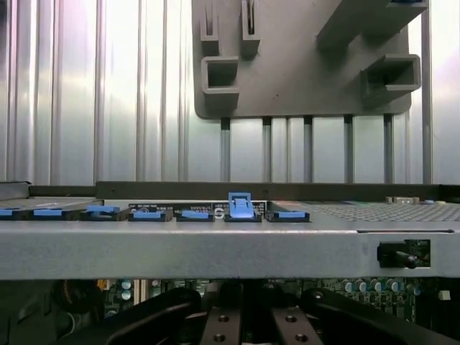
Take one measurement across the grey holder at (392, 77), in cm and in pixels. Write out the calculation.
Real span: about 3.7 cm
Opposite edges: (381, 58), (399, 97)
Span in pixels = sqrt((399 - 381)^2 + (97 - 58)^2) = 43 px
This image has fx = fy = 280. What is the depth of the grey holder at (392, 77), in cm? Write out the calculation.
Depth = focal length * real span / span in pixels = 280 * 3.7 / 43 = 24.1 cm
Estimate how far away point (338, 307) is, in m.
0.092
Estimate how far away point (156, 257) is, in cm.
9.6
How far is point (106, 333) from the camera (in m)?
0.077
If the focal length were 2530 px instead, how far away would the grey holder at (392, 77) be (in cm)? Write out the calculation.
Depth = focal length * real span / span in pixels = 2530 * 3.7 / 43 = 217.7 cm
